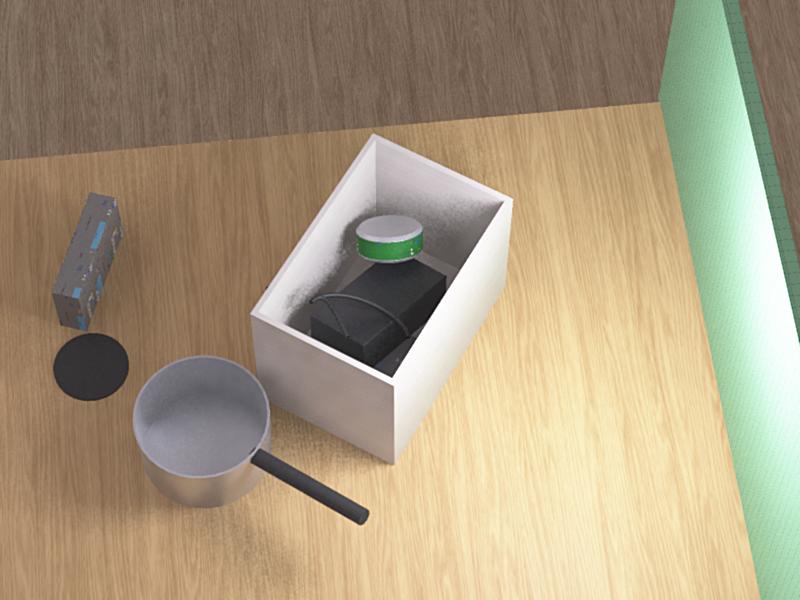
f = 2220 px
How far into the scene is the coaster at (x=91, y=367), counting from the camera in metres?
Maybe 2.89m.
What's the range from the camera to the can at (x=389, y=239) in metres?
I'd say 2.80m.
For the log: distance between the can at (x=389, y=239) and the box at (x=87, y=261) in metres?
Somewhere around 0.40m.
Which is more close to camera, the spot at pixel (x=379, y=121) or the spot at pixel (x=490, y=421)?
It's the spot at pixel (x=490, y=421).
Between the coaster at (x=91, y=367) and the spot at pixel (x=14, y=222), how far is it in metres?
The distance is about 0.25m.
